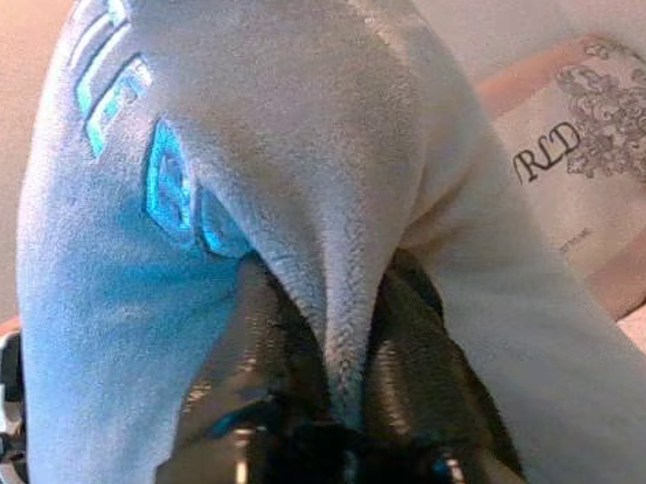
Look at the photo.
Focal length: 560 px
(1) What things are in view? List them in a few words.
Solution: Fuzzy blue-grey fabric item, black gripper fingers, pale item with a floral drawing
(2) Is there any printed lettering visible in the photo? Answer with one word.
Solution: Yes
(3) how far is the spot at <356, 408> from the blue cushion @ <252, 148> in real life
Solution: 4 centimeters
(4) How far is the blue cushion @ <252, 148> from me, looking through this camera?
Solution: 9 centimeters
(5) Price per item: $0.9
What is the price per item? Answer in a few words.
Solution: $0.9 per item
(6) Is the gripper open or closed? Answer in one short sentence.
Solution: The gripper is closed on a fold of soft fabric.
